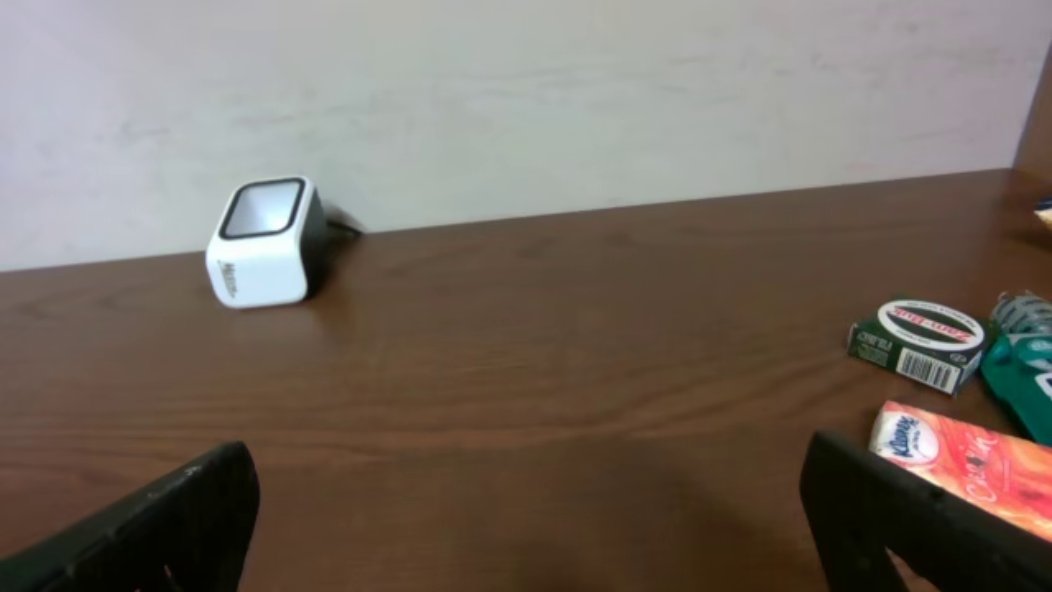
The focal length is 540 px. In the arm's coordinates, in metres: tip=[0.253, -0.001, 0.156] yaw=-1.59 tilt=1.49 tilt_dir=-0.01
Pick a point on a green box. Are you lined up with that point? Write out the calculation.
Green box: pixel (922, 339)
Spot straight below the gripper: below the picture
Error right in the picture ≈ 0.236 m
Error up in the picture ≈ 0.212 m
Picture right, in the arm's axes = (cos(yaw), sin(yaw)) = (cos(-1.59), sin(-1.59)) = (-0.019, -1.000)
Picture up, in the arm's axes = (-sin(yaw), cos(yaw)) = (1.000, -0.019)
Move = error right · picture right + error up · picture up = 0.236 · (-0.019, -1.000) + 0.212 · (1.000, -0.019) = (0.208, -0.240) m
New position = tip + move = (0.253, -0.001) + (0.208, -0.240) = (0.461, -0.241) m
Length of the move = √(0.208² + (-0.240)²) = 0.318 m
Lined up (within 0.02 m)? 0.318 ≥ 0.02, so no
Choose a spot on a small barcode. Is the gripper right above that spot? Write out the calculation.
Small barcode: pixel (929, 370)
Spot straight below the gripper: below the picture
Error right in the picture ≈ 0.232 m
Error up in the picture ≈ 0.195 m
Picture right, in the arm's axes = (cos(yaw), sin(yaw)) = (cos(-1.59), sin(-1.59)) = (-0.019, -1.000)
Picture up, in the arm's axes = (-sin(yaw), cos(yaw)) = (1.000, -0.019)
Move = error right · picture right + error up · picture up = 0.232 · (-0.019, -1.000) + 0.195 · (1.000, -0.019) = (0.191, -0.236) m
New position = tip + move = (0.253, -0.001) + (0.191, -0.236) = (0.444, -0.237) m
Length of the move = √(0.191² + (-0.236)²) = 0.304 m
Lined up (within 0.02 m)? 0.304 ≥ 0.02, so no
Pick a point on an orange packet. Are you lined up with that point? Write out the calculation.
Orange packet: pixel (992, 467)
Spot straight below the gripper: below the picture
Error right in the picture ≈ 0.206 m
Error up in the picture ≈ 0.114 m
Picture right, in the arm's axes = (cos(yaw), sin(yaw)) = (cos(-1.59), sin(-1.59)) = (-0.019, -1.000)
Picture up, in the arm's axes = (-sin(yaw), cos(yaw)) = (1.000, -0.019)
Move = error right · picture right + error up · picture up = 0.206 · (-0.019, -1.000) + 0.114 · (1.000, -0.019) = (0.110, -0.208) m
New position = tip + move = (0.253, -0.001) + (0.110, -0.208) = (0.363, -0.209) m
Length of the move = √(0.110² + (-0.208)²) = 0.235 m
Lined up (within 0.02 m)? 0.235 ≥ 0.02, so no
